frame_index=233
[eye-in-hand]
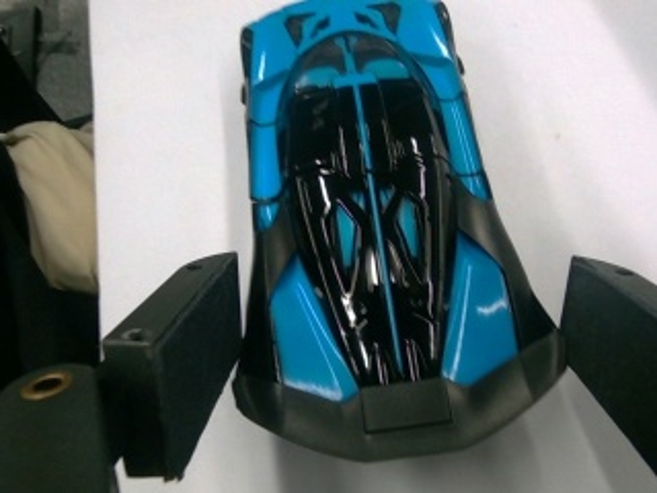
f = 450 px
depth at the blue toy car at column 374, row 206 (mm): 110
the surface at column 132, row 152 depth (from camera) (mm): 162
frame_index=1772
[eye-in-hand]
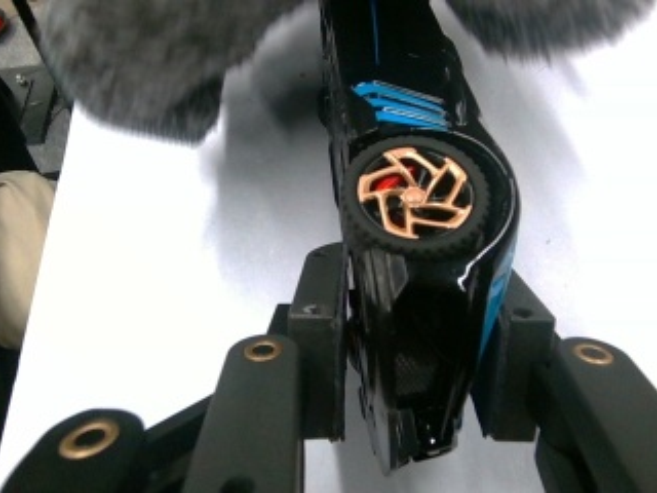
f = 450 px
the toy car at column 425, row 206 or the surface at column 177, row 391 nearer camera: toy car at column 425, row 206
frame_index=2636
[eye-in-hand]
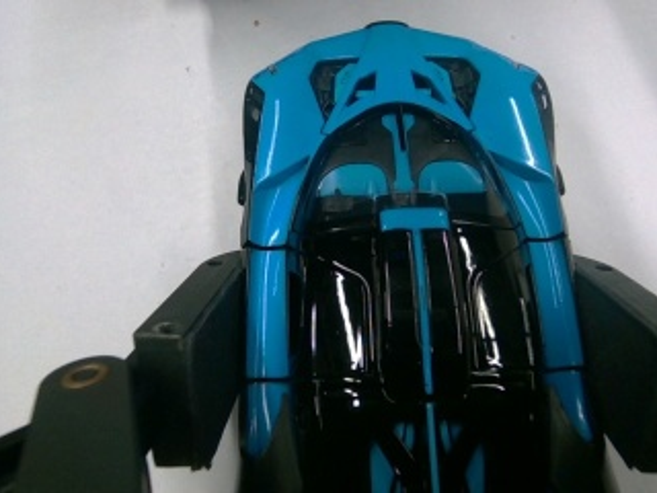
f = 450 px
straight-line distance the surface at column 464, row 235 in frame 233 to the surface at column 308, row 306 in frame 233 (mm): 42
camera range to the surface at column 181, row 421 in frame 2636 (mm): 62
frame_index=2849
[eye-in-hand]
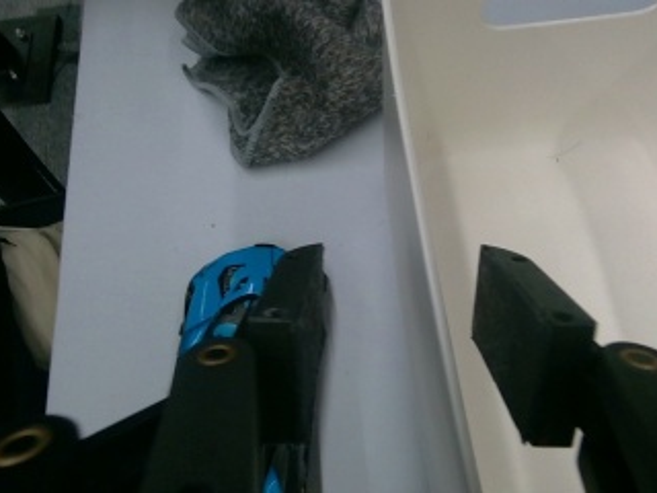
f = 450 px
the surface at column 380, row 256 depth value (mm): 250
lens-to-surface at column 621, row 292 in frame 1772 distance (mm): 124
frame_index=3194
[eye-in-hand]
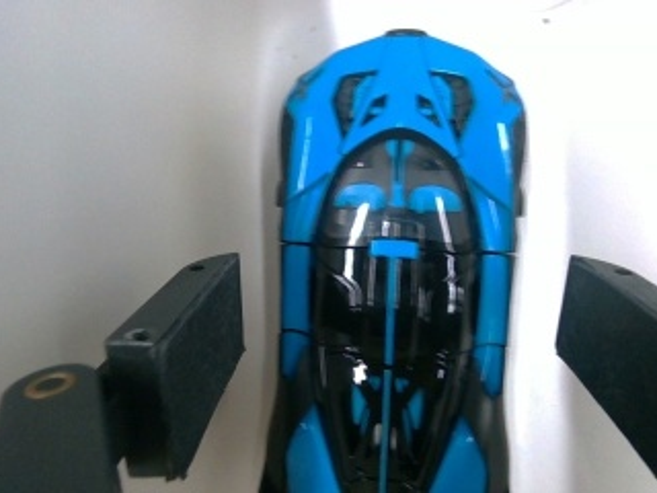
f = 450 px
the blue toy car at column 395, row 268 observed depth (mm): 90
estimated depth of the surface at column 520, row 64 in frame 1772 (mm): 180
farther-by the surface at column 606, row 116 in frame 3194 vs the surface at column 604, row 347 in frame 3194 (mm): 58
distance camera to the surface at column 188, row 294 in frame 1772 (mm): 134
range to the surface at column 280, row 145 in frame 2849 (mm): 264
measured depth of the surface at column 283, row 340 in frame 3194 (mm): 104
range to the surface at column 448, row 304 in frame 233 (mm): 100
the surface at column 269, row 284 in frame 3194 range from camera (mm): 157
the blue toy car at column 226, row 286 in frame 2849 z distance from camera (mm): 230
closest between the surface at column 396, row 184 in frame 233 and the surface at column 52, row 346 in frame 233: surface at column 396, row 184 in frame 233
